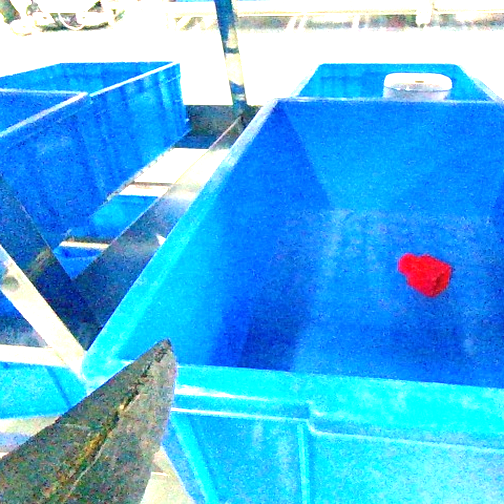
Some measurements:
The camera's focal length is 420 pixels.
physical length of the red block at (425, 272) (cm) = 6
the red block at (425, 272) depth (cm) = 48
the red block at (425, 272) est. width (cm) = 5
